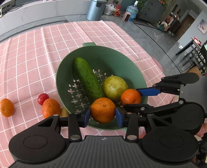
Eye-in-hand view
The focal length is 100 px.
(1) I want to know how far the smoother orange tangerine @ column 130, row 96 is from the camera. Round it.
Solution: 18 centimeters
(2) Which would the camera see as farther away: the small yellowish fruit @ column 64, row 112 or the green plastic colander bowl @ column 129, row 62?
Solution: The green plastic colander bowl
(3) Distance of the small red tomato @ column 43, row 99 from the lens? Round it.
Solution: 18 centimeters
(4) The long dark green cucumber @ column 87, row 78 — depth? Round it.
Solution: 20 centimeters
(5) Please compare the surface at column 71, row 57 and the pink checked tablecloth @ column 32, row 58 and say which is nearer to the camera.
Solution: The surface at column 71, row 57
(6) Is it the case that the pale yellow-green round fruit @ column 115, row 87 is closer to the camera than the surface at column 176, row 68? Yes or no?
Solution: Yes
